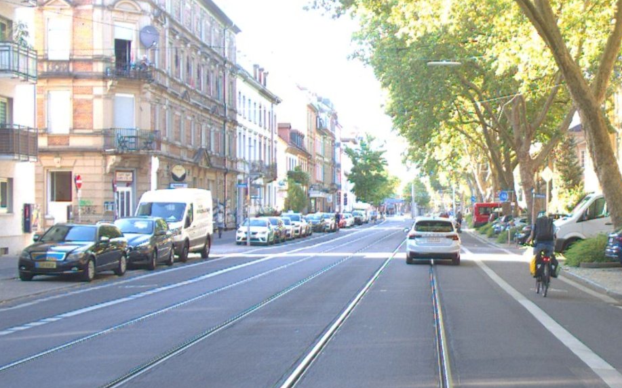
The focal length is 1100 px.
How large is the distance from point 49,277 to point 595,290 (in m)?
15.3

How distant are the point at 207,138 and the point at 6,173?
36066mm

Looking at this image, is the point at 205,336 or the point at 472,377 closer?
the point at 472,377

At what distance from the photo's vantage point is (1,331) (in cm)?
1667

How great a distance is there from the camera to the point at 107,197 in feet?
192

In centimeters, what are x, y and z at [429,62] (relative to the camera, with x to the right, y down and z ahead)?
(638, -674, 5874)

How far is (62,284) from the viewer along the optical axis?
27869 millimetres

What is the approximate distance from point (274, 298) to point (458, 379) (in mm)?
10719

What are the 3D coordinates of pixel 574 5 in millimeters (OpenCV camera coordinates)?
(9379, -6432, 38334)

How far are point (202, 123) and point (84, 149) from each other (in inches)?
658

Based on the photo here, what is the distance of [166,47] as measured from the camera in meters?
64.3

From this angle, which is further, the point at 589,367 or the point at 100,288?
the point at 100,288

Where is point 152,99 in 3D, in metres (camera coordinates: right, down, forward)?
(-8.48, -4.88, 61.05)

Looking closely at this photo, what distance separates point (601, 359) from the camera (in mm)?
11480

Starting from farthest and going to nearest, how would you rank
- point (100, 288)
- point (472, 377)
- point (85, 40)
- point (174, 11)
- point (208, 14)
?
point (208, 14)
point (174, 11)
point (85, 40)
point (100, 288)
point (472, 377)

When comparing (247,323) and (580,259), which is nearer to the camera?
(247,323)

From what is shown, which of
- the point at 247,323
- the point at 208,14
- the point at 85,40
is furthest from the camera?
the point at 208,14

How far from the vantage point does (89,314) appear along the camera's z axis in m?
19.0

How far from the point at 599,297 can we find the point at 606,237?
12.1 metres

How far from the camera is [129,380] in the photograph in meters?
10.8

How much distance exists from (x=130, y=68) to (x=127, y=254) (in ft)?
97.7

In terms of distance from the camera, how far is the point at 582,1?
3807cm

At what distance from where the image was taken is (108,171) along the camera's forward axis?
58.5 m
